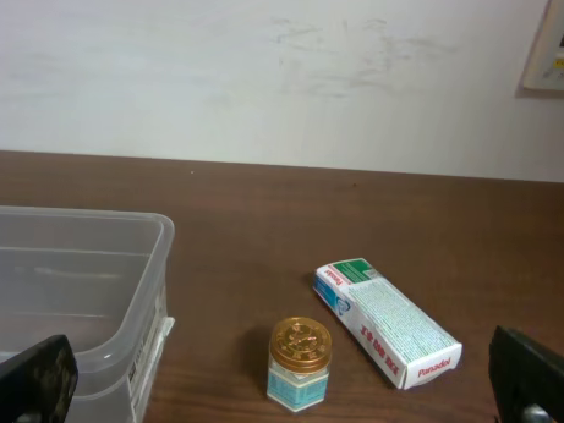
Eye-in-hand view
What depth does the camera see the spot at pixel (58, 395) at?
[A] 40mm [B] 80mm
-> [B] 80mm
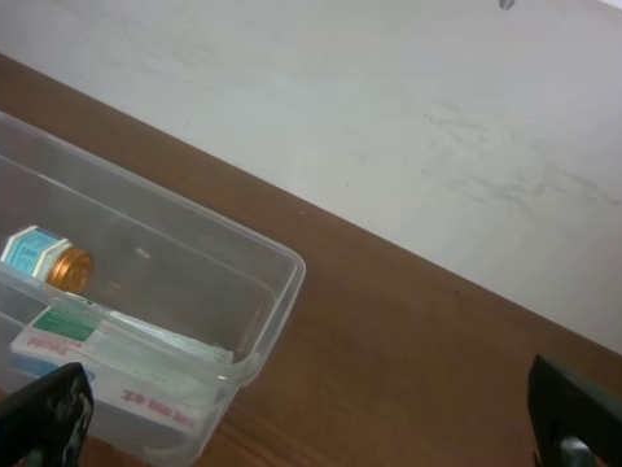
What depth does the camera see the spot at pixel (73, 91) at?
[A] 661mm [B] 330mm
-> [A] 661mm
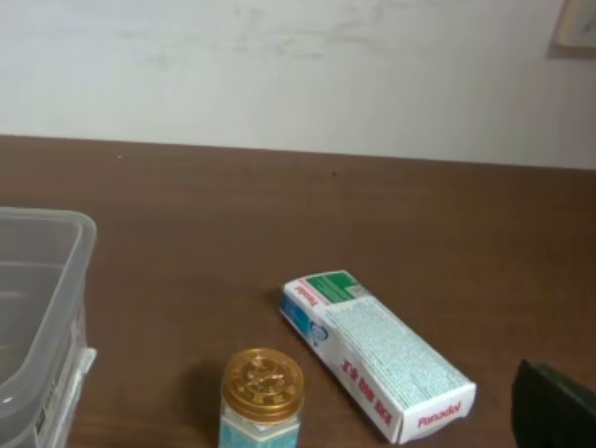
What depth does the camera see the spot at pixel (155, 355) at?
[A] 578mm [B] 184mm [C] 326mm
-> [C] 326mm
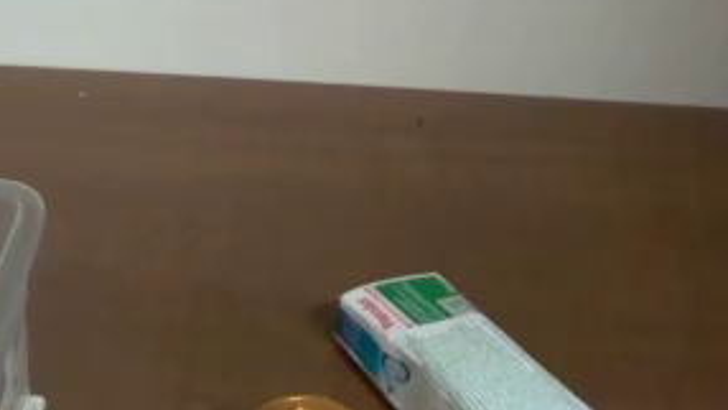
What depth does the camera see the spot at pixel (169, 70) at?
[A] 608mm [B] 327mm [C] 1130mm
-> [A] 608mm
